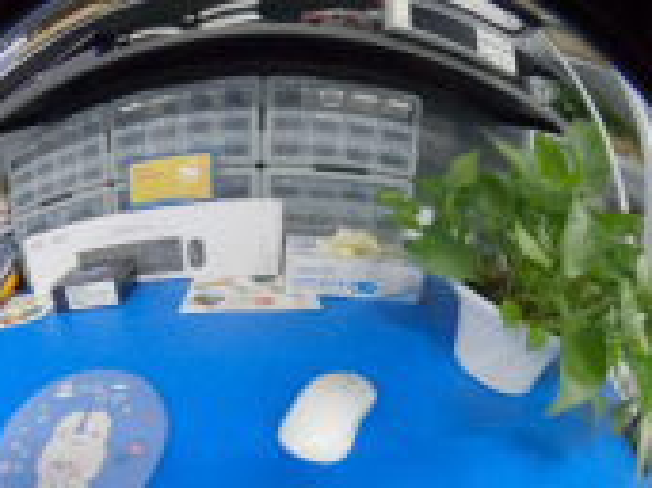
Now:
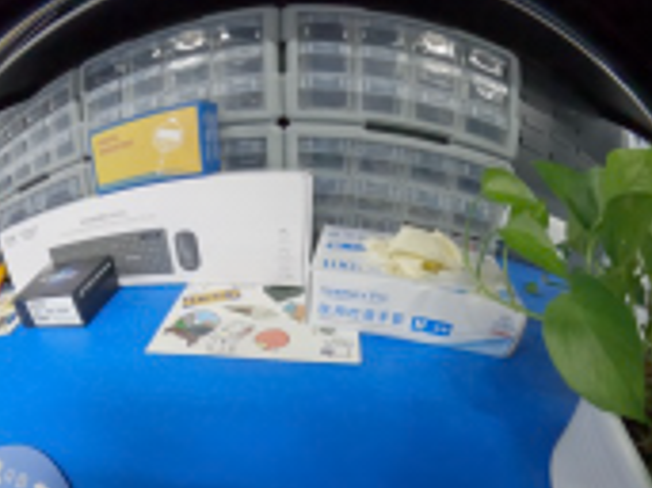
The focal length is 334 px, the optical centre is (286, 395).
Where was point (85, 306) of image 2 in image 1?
[121, 291]
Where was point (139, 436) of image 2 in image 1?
[192, 350]
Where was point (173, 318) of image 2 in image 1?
[191, 296]
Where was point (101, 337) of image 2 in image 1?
[137, 310]
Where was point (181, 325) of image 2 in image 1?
[201, 298]
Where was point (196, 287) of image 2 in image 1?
[201, 279]
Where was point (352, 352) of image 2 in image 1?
[316, 304]
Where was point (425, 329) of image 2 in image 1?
[358, 289]
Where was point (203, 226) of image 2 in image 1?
[209, 236]
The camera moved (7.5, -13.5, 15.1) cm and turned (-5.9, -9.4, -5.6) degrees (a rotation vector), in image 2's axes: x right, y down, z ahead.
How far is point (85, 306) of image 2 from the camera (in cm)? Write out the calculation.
In image 1: (121, 291)
Lens distortion: too large to triangulate
Depth ~ 34.4 cm
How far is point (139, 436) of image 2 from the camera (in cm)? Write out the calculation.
In image 1: (192, 350)
Lens distortion: too large to triangulate
Depth ~ 24.5 cm
